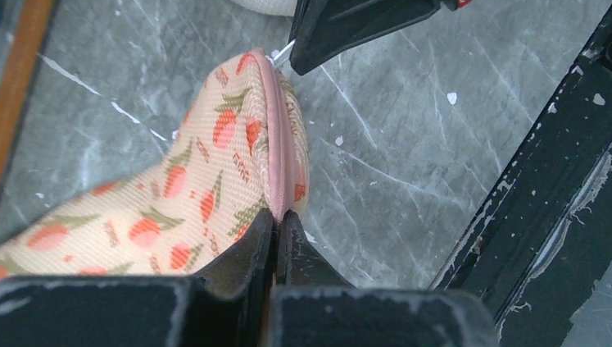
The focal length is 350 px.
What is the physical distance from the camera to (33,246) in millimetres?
273

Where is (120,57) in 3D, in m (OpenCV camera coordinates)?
(-0.164, -0.103, 0.306)

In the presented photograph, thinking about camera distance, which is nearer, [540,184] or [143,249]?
[143,249]

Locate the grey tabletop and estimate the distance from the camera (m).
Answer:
[410,140], 0.311 m

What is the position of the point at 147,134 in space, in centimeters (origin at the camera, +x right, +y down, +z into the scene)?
(-13.8, -3.4, 30.4)

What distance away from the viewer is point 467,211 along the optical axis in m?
0.309

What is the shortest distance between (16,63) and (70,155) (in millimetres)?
83

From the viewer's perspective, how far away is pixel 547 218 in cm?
30.9

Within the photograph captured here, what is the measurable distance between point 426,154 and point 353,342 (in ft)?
0.980

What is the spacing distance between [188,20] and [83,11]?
0.312ft

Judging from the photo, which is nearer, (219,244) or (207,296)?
(207,296)

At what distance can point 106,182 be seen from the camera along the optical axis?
11.83 inches

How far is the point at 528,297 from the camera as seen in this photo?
0.995 feet

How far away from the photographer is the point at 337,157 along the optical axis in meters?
0.308

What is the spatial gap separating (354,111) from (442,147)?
83mm

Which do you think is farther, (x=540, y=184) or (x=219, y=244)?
(x=540, y=184)

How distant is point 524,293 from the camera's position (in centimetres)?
30.4

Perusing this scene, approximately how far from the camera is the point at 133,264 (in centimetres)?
26.0
